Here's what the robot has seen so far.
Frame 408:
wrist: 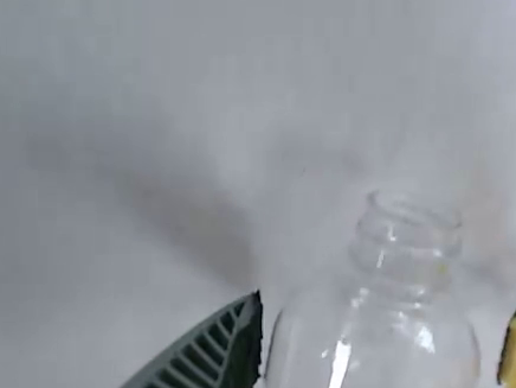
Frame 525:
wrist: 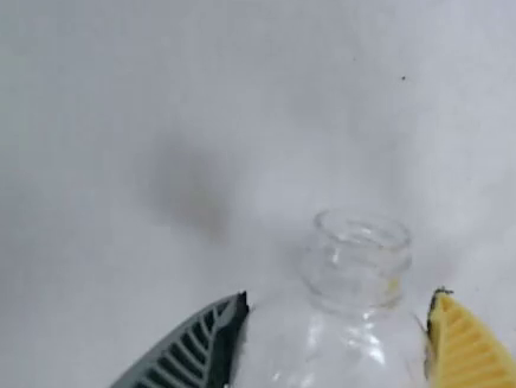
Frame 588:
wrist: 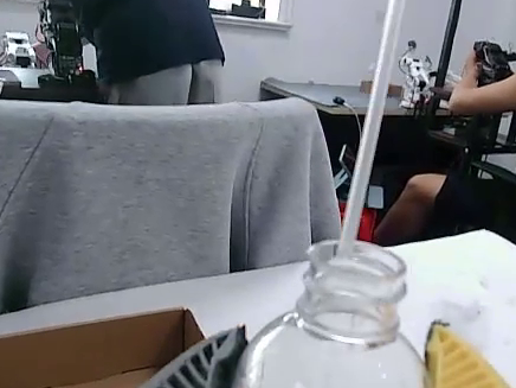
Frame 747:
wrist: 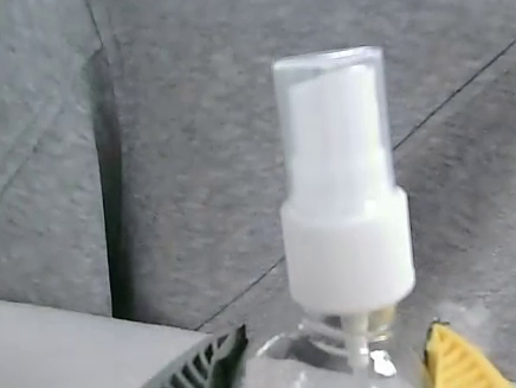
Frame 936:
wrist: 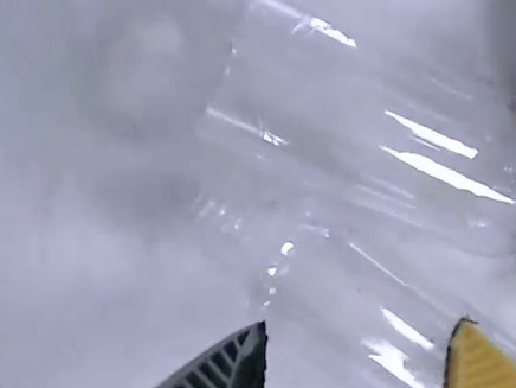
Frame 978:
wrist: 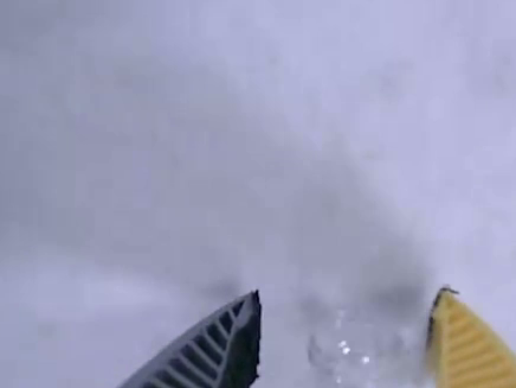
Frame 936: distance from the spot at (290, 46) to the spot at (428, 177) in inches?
~2.2 inches.
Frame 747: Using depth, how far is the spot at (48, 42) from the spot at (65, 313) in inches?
~4.7 inches.
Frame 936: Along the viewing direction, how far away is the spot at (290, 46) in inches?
~5.9 inches.
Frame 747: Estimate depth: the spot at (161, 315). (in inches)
~10.5 inches.
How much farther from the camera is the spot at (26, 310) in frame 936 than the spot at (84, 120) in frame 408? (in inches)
1.3 inches.
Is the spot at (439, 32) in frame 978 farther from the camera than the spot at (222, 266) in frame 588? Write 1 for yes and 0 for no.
0
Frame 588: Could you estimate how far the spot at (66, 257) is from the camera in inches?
~19.5 inches.
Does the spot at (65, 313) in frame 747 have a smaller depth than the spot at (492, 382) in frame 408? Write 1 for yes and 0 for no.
0
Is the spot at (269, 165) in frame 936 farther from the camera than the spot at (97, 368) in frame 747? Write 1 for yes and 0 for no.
0
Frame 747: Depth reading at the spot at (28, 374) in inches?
~8.5 inches.
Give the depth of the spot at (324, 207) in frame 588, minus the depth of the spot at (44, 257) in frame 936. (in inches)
19.3 inches.
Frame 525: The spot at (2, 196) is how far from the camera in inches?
~5.4 inches.
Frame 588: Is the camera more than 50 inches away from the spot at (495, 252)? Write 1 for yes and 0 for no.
0
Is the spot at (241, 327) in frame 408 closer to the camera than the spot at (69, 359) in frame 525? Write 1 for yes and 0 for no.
1
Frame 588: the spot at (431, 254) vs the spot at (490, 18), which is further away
The spot at (490, 18).
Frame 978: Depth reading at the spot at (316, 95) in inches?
~4.4 inches.
